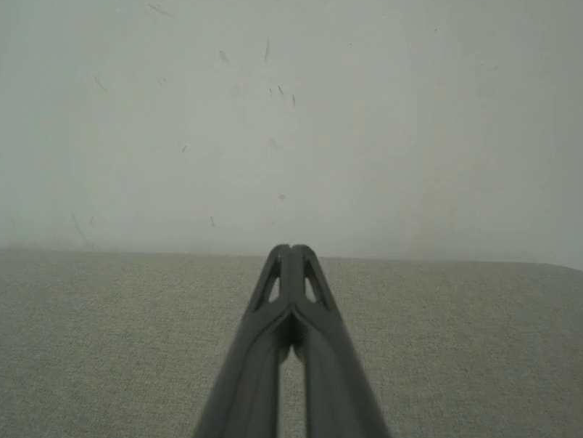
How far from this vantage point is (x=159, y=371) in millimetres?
293

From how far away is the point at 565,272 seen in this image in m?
0.417

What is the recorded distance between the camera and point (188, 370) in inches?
11.59

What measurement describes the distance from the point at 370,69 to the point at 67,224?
53.2 cm

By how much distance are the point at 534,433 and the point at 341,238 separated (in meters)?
0.353

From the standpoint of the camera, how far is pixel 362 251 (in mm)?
567

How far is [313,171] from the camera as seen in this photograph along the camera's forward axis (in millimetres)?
520

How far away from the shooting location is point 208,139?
511 mm

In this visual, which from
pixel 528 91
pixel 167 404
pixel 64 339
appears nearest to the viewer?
pixel 167 404

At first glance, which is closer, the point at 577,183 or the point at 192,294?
the point at 192,294

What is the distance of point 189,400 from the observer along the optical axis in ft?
0.878

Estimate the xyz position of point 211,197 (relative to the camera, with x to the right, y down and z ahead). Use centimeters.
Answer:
(-12.2, -3.4, 54.7)

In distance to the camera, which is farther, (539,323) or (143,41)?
(143,41)

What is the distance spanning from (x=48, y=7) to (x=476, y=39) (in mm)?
552

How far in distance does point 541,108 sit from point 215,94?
43.1cm

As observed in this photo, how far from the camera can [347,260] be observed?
1.491 ft

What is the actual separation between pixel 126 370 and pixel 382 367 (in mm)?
209

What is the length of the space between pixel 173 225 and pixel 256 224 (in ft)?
0.438

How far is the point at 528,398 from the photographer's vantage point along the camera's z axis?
26.1cm

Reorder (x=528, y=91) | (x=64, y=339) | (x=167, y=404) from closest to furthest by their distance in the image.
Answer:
(x=167, y=404) < (x=64, y=339) < (x=528, y=91)

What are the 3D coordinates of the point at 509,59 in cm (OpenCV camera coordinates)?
(27.1, -19.8, 43.0)

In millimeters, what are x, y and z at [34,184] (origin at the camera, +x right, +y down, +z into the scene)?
(-410, -55, 562)

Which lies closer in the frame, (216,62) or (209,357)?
(209,357)
